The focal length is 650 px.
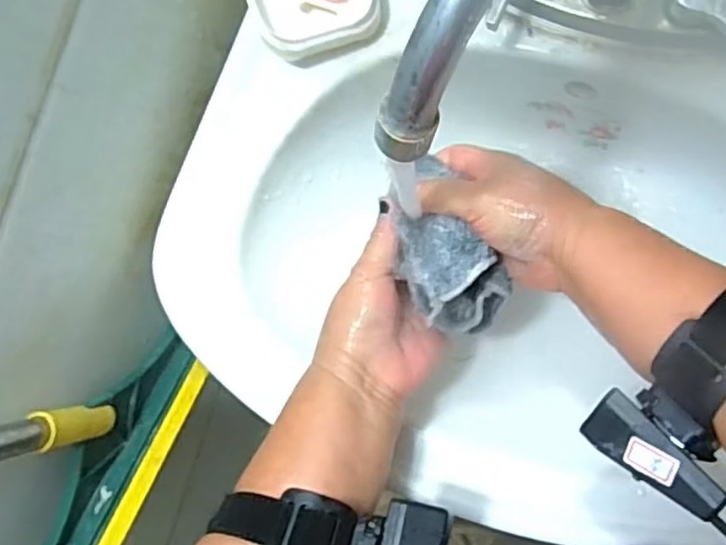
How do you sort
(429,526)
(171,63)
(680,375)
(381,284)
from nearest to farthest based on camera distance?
(680,375)
(429,526)
(381,284)
(171,63)

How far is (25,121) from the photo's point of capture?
0.36m

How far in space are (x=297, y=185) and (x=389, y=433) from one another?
20.7 cm

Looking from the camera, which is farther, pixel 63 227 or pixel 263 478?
pixel 63 227

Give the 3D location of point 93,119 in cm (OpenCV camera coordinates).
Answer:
(-15.3, -8.9, 40.1)

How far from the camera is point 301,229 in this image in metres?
0.49

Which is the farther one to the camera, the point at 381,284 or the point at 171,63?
the point at 171,63

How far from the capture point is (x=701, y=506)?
0.910 ft

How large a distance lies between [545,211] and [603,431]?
113mm

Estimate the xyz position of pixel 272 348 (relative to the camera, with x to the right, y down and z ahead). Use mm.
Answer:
(-60, 52, 470)

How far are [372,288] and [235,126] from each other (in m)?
0.16

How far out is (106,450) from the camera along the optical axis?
1.554 feet

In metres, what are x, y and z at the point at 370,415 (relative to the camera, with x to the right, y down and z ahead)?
(0.006, 0.076, 0.357)

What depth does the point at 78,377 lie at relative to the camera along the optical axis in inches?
18.06

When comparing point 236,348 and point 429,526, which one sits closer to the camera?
point 429,526

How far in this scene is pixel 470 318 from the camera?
38.0 centimetres

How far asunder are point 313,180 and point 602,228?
246mm

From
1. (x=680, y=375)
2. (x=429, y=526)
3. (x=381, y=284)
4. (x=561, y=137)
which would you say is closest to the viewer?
(x=680, y=375)

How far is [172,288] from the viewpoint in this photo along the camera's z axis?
1.532ft

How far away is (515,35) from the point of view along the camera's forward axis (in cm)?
41.3

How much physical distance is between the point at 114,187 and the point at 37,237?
0.06 metres

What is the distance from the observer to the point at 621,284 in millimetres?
301

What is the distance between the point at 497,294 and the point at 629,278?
3.78 inches
